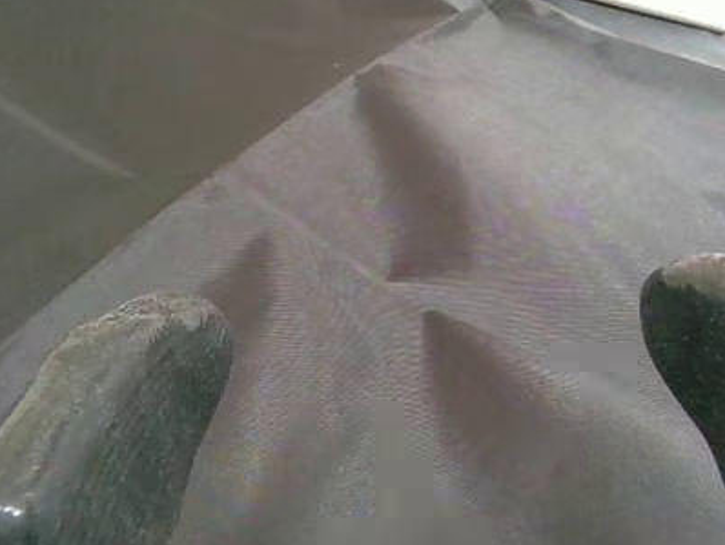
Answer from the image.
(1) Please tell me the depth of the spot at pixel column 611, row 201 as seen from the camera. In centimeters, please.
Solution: 27.7 centimeters
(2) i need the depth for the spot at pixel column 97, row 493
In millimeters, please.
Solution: 67 millimeters
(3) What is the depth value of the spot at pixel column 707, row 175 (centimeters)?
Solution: 30.2 centimeters
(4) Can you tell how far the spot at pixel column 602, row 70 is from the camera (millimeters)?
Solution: 357 millimeters
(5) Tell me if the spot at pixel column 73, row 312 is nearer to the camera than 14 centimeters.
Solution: No
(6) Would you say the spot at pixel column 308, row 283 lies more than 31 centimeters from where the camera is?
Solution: No
